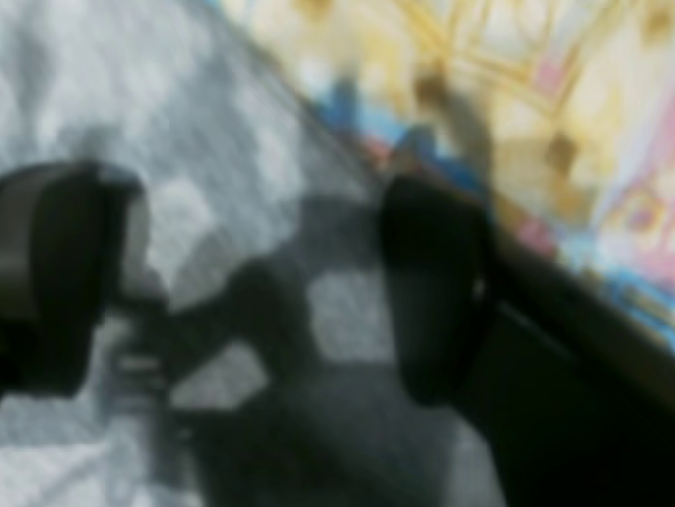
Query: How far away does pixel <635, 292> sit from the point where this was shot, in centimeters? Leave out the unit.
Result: 14.6
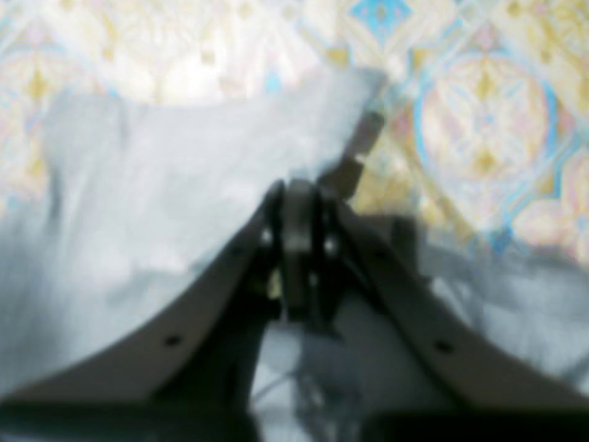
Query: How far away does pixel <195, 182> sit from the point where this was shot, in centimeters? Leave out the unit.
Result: 16.9
